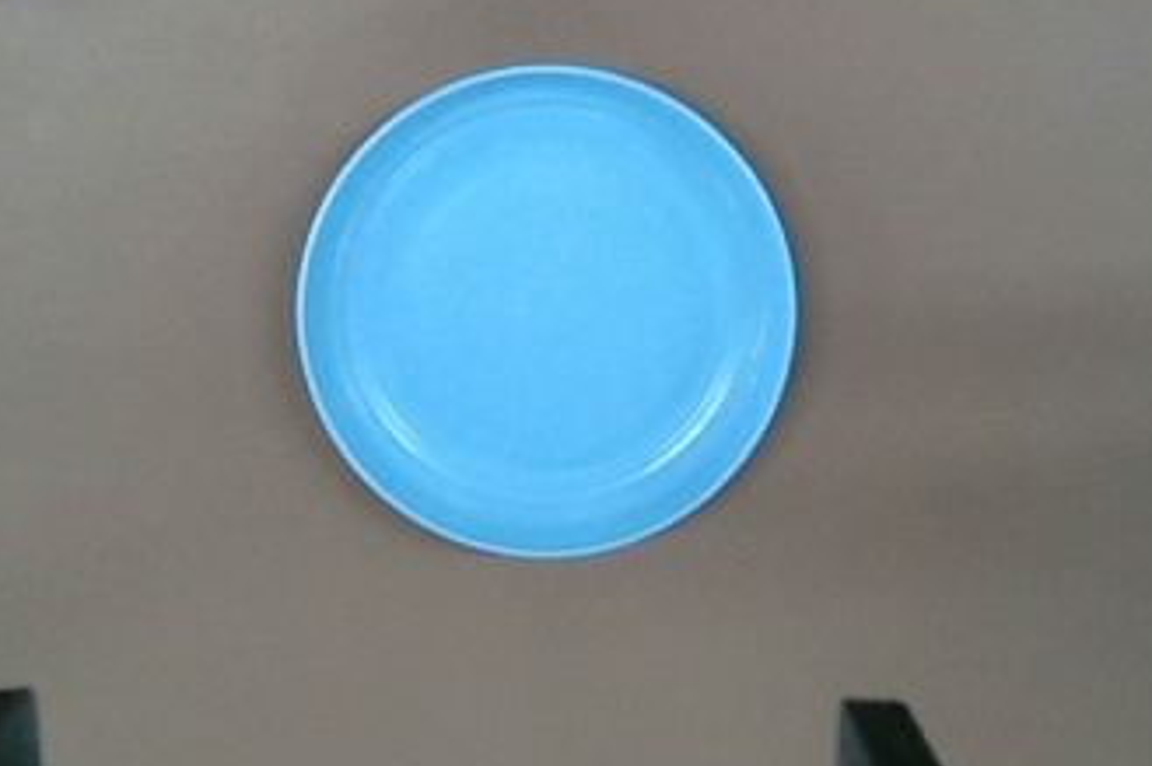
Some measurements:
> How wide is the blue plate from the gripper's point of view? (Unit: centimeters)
20.1 cm
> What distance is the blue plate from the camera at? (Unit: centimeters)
55.6 cm
